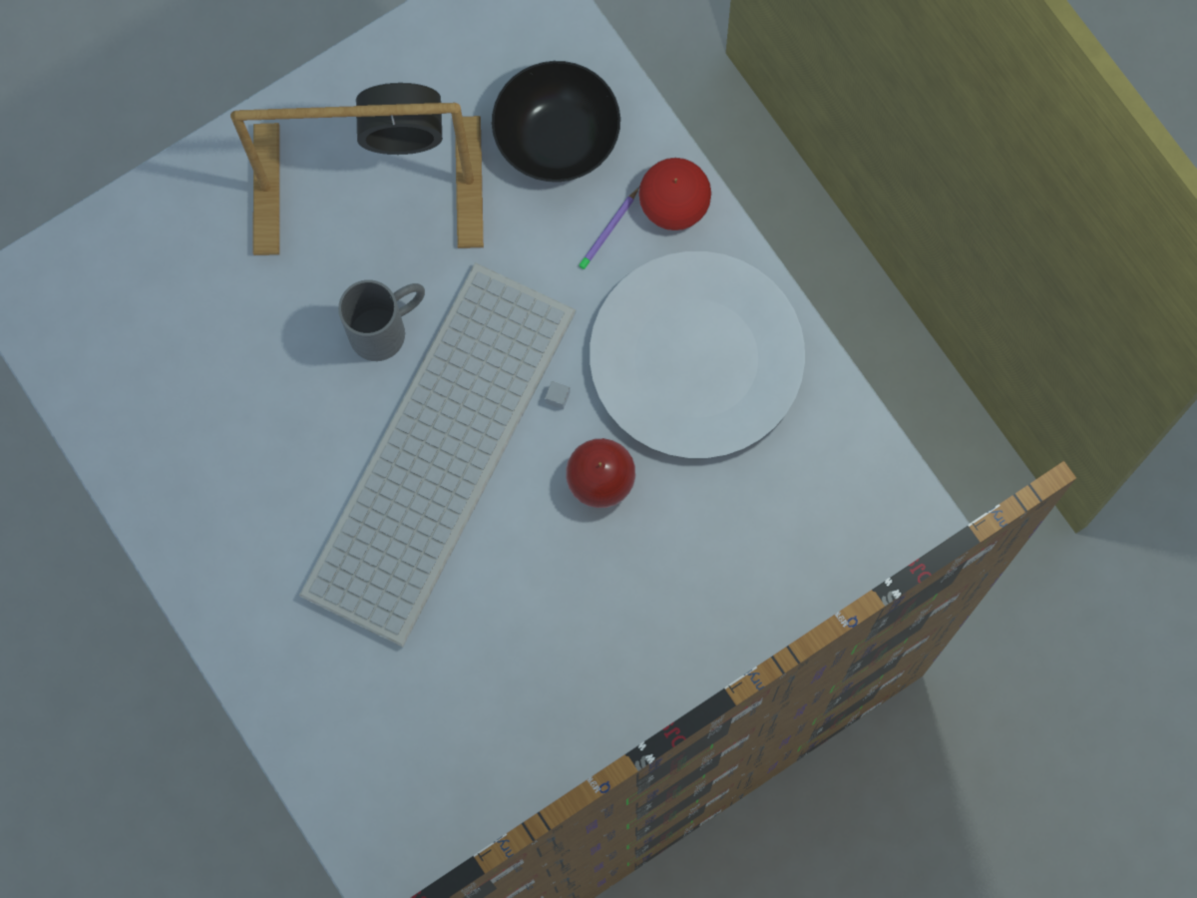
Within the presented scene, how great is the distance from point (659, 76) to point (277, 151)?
106.5 cm

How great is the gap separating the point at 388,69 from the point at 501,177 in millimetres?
191

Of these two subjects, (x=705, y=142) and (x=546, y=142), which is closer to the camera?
(x=546, y=142)

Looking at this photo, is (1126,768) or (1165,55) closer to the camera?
(1126,768)

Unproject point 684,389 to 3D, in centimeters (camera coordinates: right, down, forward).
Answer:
(9.8, -6.8, 278.8)

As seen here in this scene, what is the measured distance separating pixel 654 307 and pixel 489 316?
0.625 ft

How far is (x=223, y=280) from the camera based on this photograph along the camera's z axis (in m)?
2.830

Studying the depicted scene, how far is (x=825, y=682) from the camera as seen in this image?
8.707 feet

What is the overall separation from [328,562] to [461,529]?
0.153 m

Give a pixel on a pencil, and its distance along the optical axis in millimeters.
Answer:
[607, 229], 2831 millimeters

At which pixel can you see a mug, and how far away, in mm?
[376,317], 2813 mm

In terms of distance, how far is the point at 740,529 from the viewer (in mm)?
2752

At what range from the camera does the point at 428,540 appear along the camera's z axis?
107.85 inches

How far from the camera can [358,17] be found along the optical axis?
3814 millimetres

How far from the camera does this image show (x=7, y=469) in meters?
3.647

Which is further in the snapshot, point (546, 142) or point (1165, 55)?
point (1165, 55)

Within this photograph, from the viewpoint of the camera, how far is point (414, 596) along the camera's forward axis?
2721 mm

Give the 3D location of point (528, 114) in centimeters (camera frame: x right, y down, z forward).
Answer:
(-8.2, -39.3, 286.7)

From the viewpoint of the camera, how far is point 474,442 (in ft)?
9.064
